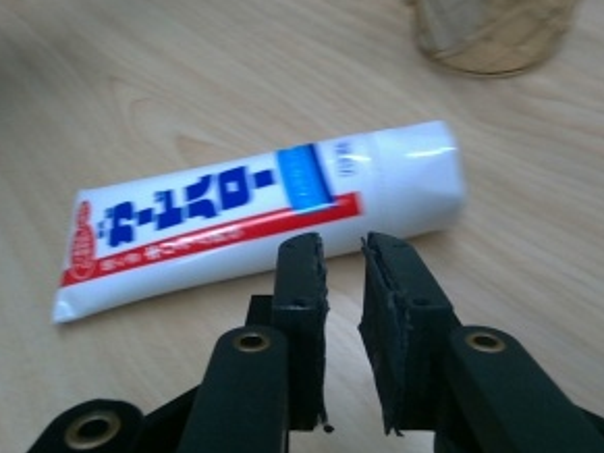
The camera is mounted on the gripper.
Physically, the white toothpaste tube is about fourteen centimetres in length.
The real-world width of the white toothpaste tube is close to four centimetres.
